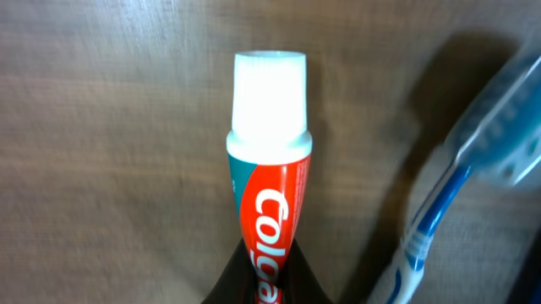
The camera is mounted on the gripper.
Prompt: What's the range from the camera to the spot at (431, 84)?
Response: 7.8cm

Prompt: i need the depth for the spot at (40, 237)
Response: 10.8cm

Prompt: I want to know how far the spot at (252, 26) is from the camera.
Response: 7.4cm

Prompt: The spot at (254, 31) — depth?
Response: 7.5cm

Prompt: How far does the spot at (127, 108) lie from the point of view of this shot?
Response: 8.5cm

Prompt: Depth of the spot at (41, 43) from the viewer?
Response: 7.8cm

Prompt: is the spot at (486, 225) further away than 4cm from cam
Response: Yes

